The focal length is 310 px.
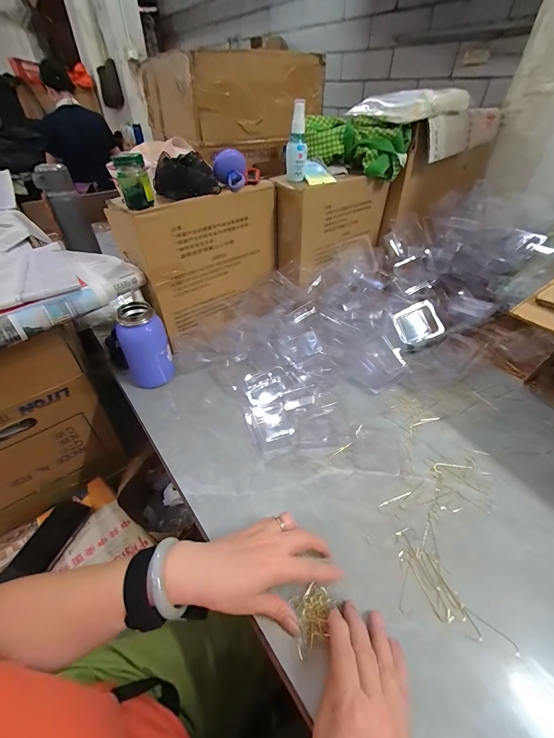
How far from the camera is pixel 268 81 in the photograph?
68.5 centimetres

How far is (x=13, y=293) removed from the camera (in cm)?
45.7

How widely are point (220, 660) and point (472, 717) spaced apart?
29.2cm

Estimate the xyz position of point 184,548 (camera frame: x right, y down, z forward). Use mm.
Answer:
(-92, 178, 309)

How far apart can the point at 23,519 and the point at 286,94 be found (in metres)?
1.140

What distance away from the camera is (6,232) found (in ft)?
2.591

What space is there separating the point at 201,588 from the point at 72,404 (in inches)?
19.95

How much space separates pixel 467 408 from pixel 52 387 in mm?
755

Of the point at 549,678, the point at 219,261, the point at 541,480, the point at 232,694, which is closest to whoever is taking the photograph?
the point at 549,678

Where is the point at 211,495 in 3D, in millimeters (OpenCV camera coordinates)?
(-87, 169, 418)

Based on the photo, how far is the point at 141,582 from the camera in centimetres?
29.1

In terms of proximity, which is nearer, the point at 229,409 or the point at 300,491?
the point at 300,491

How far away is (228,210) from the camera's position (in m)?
0.563

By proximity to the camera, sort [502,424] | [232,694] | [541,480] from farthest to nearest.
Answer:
1. [502,424]
2. [541,480]
3. [232,694]

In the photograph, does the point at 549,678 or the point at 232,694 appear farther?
the point at 232,694

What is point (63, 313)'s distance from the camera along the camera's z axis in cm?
47.3

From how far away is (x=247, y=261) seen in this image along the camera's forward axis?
25.70 inches

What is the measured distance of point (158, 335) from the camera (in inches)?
20.53

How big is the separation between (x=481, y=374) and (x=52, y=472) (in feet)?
3.020

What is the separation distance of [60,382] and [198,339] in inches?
10.54

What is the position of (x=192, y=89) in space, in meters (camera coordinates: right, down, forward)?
(-0.173, -0.574, 0.642)

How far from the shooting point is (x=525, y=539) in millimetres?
379
